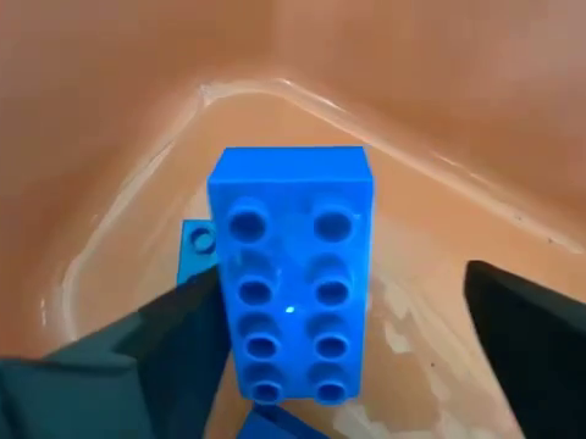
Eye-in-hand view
What depth would a depth sensor at the camera report for point column 495, row 272, in cm? No need to be exact. Answer: 9
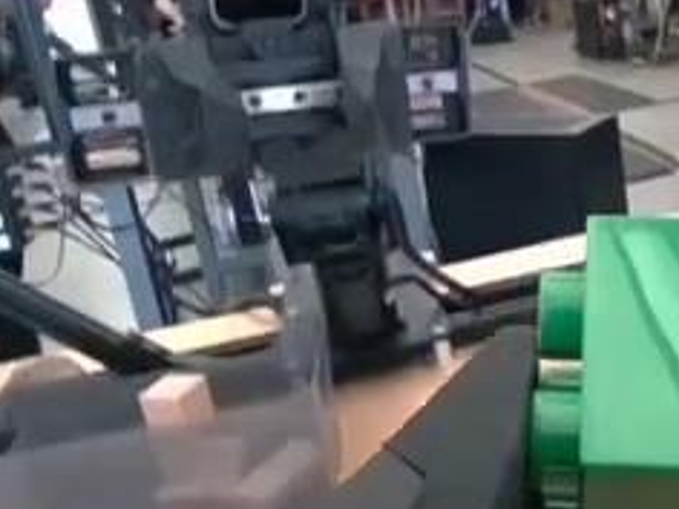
What depth would a depth sensor at the camera report for point column 56, row 222, in cm? No need to be exact. Answer: 205
